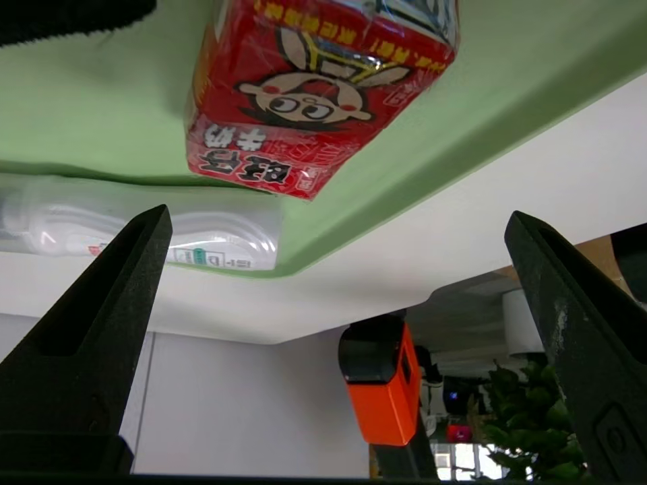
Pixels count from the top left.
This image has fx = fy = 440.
What distance separates the spot at pixel 199,273 from the camera? Roughly is fine.
378 mm.
What distance separates the spot at pixel 619,113 from the camera? Roughly is fine.
160 mm.
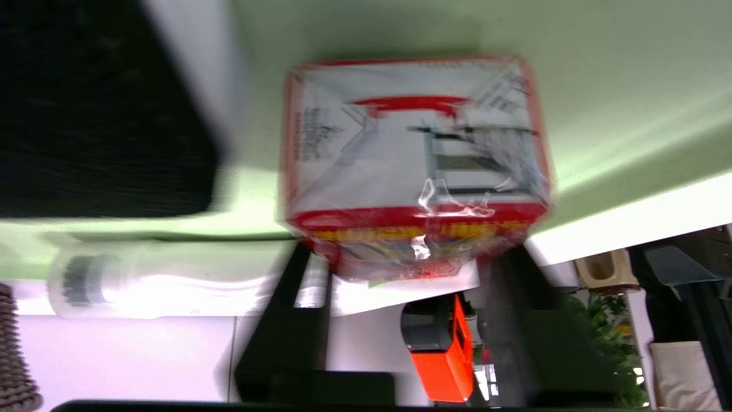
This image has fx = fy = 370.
What distance separates the spot at pixel 102,272 from the camera? Roughly is fine.
176 mm.
What distance separates the spot at pixel 243,322 from the camera? Roughly is fine.
674 mm.
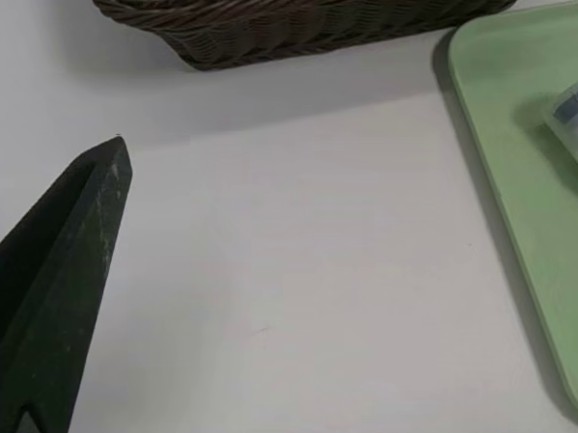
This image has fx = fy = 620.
What distance separates the spot at pixel 429,141 from the camera? Roughly is fine.
384 mm.
What distance separates the spot at pixel 351,362 from the camera? Roughly is fine.
334 mm.
